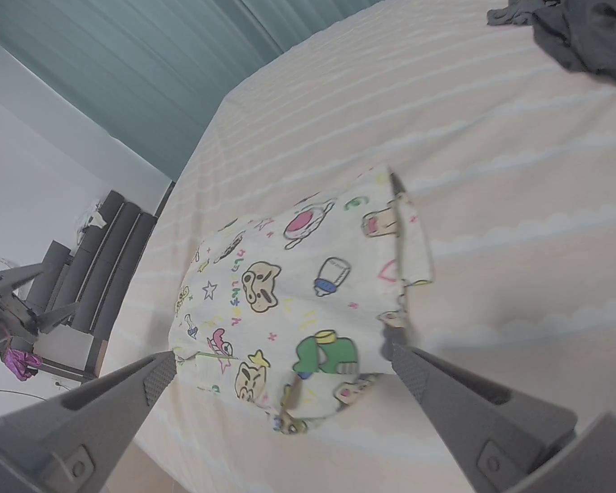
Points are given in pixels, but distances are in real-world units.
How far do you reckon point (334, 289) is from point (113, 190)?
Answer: 230.8 cm
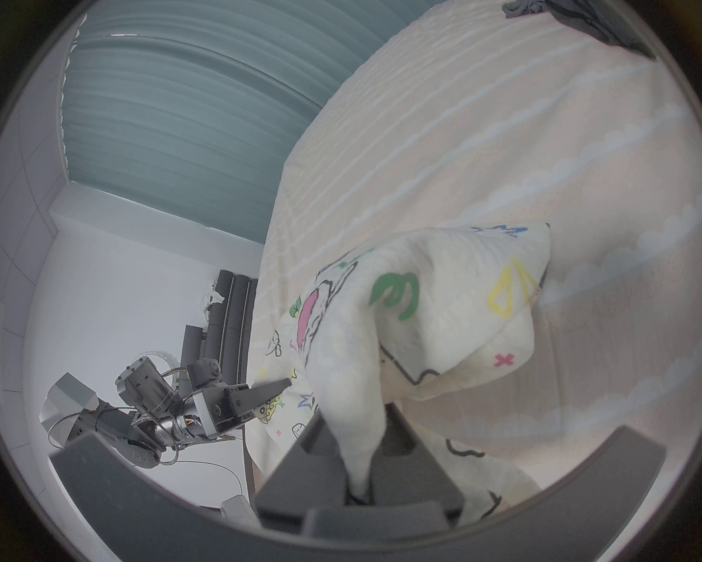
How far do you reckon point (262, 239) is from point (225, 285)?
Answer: 73.2 cm
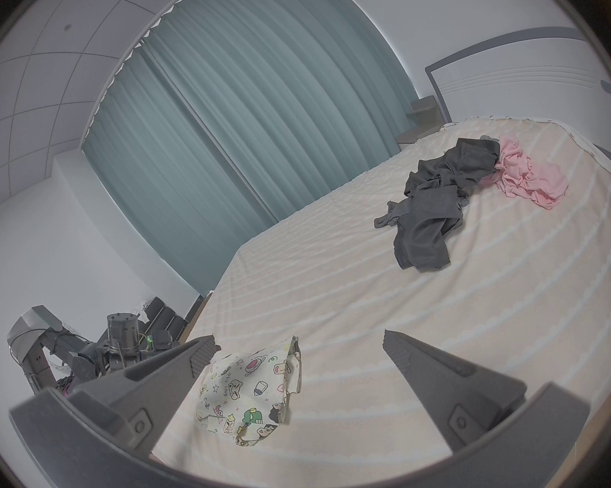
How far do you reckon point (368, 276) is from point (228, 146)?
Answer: 155.0 cm
